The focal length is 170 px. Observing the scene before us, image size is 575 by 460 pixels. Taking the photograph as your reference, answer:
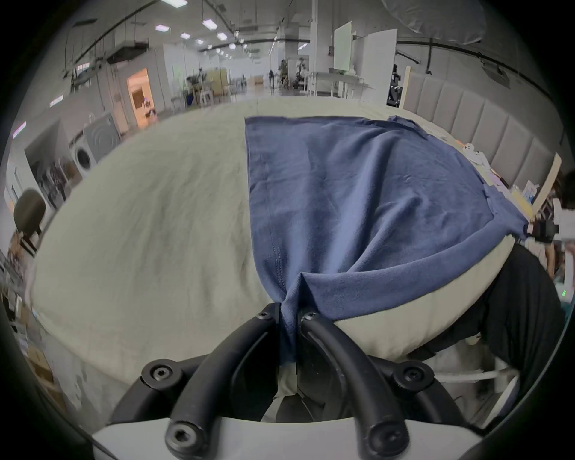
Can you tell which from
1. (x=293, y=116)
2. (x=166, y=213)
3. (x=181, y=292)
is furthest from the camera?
(x=293, y=116)

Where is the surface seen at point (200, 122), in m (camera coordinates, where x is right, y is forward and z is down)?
(-0.279, 0.429, -0.348)

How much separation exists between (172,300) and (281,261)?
9.7 cm

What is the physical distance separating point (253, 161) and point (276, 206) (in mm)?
100

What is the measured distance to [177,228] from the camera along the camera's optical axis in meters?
0.153

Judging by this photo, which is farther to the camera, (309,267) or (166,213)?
(166,213)

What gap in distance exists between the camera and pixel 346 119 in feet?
1.219

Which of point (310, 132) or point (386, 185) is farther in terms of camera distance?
point (310, 132)

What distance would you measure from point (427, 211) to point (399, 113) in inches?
37.59

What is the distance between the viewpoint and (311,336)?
72 mm

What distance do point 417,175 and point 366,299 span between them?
0.772 feet

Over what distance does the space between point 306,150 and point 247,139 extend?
0.116 metres

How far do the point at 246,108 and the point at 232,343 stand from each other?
2.198 feet

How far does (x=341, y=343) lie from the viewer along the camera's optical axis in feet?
0.201

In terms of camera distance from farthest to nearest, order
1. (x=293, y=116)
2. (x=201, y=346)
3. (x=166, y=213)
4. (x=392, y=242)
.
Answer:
(x=293, y=116), (x=166, y=213), (x=392, y=242), (x=201, y=346)

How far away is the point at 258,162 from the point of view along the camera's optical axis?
221mm

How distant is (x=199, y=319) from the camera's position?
0.342 feet

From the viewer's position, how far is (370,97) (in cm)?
223.6

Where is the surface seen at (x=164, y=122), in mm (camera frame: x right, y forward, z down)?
(-614, 589, -538)

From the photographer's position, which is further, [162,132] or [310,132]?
[162,132]

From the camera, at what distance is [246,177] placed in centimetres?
20.0

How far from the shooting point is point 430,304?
108mm

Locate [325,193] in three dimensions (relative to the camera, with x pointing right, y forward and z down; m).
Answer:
(0.041, 0.182, -0.042)
